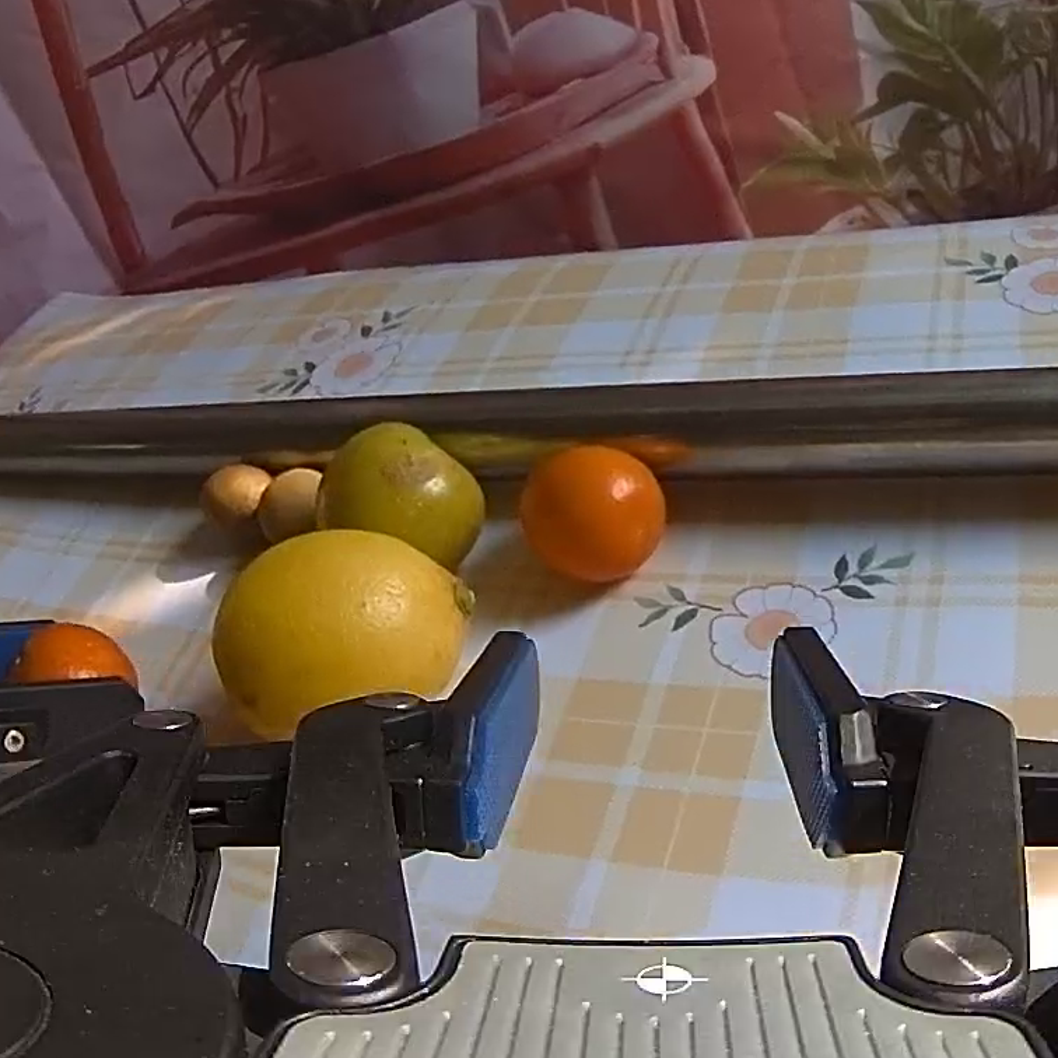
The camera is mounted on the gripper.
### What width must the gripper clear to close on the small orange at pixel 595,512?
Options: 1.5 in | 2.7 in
1.5 in

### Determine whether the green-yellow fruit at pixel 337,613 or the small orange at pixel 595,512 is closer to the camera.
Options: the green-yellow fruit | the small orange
the green-yellow fruit

